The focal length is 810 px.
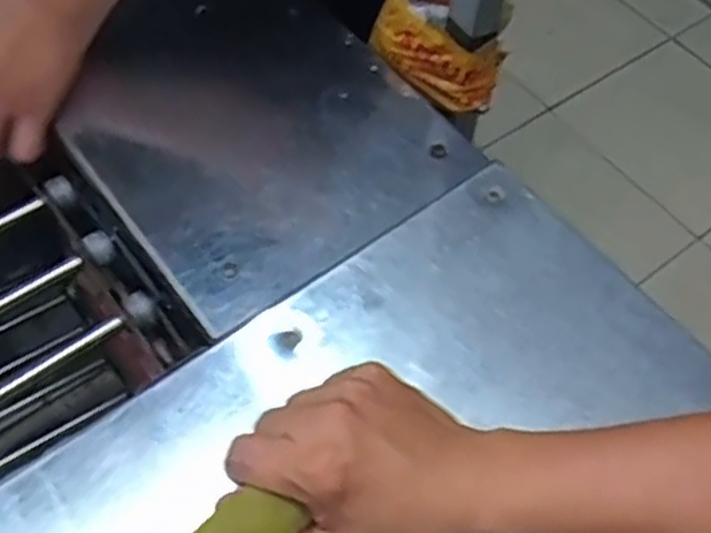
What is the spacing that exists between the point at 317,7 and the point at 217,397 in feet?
1.16

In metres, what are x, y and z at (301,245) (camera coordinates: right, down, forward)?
(-0.034, -0.013, 0.520)

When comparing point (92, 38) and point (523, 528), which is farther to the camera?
point (92, 38)

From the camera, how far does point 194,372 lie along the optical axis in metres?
0.47

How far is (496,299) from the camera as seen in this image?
0.49m

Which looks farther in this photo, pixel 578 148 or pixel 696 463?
pixel 578 148

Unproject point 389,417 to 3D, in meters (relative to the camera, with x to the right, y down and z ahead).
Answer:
(0.017, 0.074, 0.397)

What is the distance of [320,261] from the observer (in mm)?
515

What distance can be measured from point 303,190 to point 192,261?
0.283ft

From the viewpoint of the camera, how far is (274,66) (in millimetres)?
635

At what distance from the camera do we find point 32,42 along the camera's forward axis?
555 mm

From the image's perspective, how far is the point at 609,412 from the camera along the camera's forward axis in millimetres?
455

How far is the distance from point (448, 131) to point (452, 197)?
0.07 meters

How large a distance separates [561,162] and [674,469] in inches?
54.72

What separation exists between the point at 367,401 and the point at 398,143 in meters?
0.24

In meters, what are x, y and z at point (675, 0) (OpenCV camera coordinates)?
(0.797, -0.662, 1.970)

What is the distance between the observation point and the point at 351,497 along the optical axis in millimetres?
371

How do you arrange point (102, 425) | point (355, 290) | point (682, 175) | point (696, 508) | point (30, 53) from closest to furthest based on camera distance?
point (696, 508) < point (102, 425) < point (355, 290) < point (30, 53) < point (682, 175)

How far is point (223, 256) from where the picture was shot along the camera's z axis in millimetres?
515

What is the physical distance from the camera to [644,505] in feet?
1.22

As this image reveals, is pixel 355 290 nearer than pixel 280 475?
No

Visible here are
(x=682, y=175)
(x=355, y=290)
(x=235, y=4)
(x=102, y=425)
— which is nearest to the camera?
(x=102, y=425)
